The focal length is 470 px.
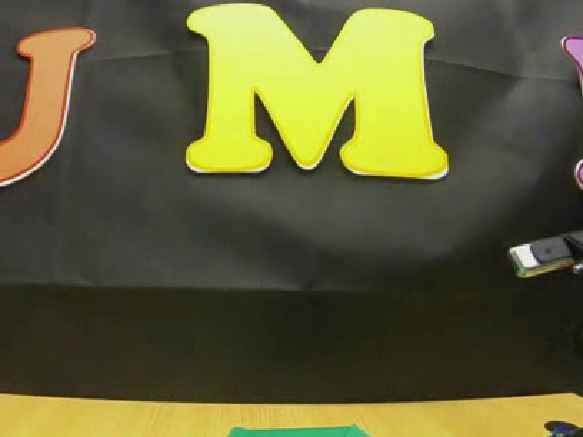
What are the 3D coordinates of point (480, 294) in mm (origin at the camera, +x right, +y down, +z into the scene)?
(251, 99, 560)

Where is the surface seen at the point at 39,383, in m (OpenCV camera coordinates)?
(-0.324, 0.229, 0.485)

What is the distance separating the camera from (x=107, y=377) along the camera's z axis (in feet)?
1.64

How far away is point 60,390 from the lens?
489 millimetres

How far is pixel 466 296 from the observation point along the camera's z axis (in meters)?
0.56

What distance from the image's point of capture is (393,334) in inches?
21.50

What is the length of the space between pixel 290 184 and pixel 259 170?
0.04 m

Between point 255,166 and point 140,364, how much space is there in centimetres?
30.7

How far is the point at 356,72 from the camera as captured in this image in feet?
1.84

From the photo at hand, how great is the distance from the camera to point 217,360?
51.9cm

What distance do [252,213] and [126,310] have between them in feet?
0.65

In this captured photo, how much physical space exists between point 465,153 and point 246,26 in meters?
0.33

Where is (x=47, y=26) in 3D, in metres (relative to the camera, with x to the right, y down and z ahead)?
(-0.322, -0.344, 0.550)

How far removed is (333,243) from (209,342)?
0.20 metres

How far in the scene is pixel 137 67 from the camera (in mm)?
551

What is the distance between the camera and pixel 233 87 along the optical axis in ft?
1.80

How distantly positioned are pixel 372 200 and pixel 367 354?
214 mm

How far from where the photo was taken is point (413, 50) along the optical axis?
0.57 m
